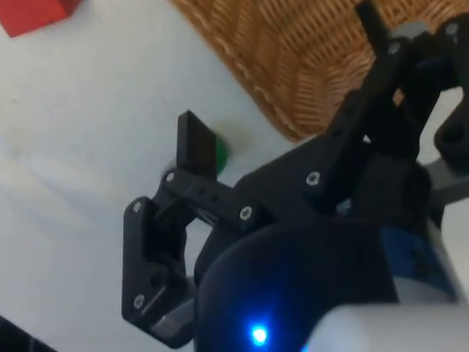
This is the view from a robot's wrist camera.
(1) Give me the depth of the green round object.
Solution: 49.1 cm.
